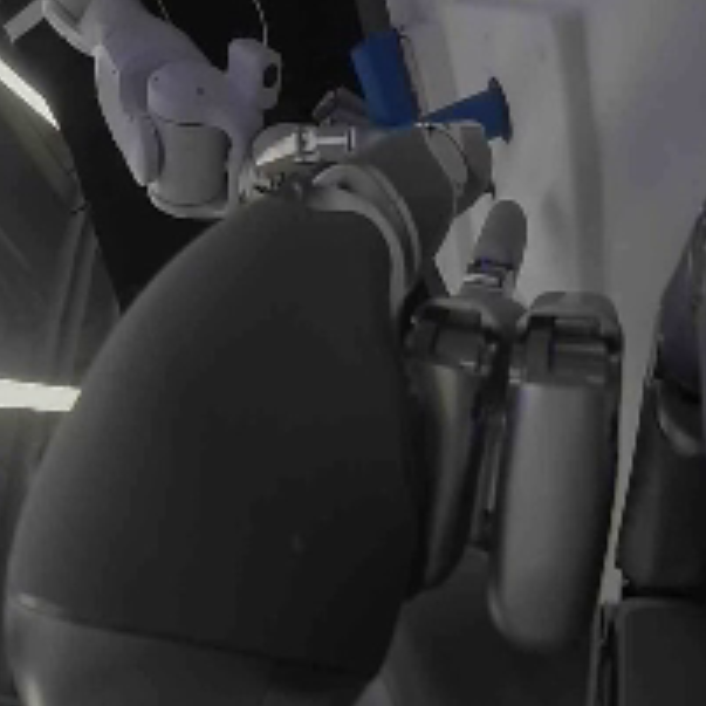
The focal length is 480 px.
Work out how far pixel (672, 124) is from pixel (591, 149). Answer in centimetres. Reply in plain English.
Taking depth into account, pixel (672, 124) and pixel (591, 149) are 3.2 cm apart.

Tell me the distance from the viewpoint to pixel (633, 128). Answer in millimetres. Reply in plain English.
The z-distance from the camera to pixel (633, 128) is 85 mm.

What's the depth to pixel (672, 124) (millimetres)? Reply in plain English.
Pixel (672, 124) has a depth from the camera of 72 mm.

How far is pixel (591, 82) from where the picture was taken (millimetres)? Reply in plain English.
From the viewpoint of this photo, pixel (591, 82) is 95 mm away.

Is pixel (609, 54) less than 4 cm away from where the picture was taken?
nope

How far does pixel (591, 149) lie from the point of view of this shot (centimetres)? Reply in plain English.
Along the camera's viewing axis, pixel (591, 149) is 10.3 cm out.

